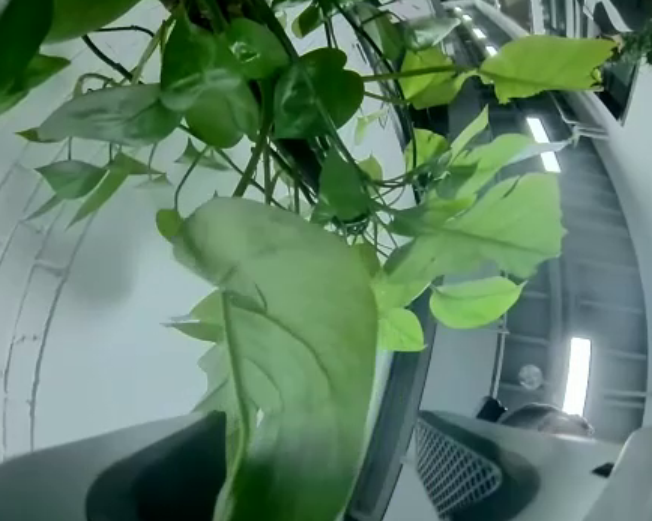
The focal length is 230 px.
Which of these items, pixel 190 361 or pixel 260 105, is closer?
pixel 260 105

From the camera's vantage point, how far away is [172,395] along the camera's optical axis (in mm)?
431

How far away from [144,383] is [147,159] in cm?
49.4

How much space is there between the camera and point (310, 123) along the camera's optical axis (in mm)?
258

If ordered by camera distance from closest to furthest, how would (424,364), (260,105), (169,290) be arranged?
(260,105) < (169,290) < (424,364)

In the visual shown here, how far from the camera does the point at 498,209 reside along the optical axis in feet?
0.66

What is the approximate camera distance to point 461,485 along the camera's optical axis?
43 millimetres

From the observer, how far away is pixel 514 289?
1.035 feet

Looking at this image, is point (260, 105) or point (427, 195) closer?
point (260, 105)

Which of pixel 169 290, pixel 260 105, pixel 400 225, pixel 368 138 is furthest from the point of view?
pixel 368 138

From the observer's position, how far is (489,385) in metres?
1.50

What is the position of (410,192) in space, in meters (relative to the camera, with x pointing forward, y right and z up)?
(2.504, 0.949, 0.786)

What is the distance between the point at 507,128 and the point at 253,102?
173.83 inches

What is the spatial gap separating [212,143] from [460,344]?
87.87 inches

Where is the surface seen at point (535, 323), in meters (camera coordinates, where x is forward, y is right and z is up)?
(1.759, 2.141, -0.541)

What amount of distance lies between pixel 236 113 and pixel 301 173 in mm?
142

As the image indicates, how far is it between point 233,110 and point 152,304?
0.42 metres

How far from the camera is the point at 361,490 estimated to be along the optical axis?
1.63m

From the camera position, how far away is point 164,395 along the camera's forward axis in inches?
16.32

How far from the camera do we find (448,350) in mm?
1814

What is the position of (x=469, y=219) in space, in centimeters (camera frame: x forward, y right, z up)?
(22.0, 15.0, 4.7)

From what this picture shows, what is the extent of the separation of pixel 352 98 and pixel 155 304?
20.83 inches
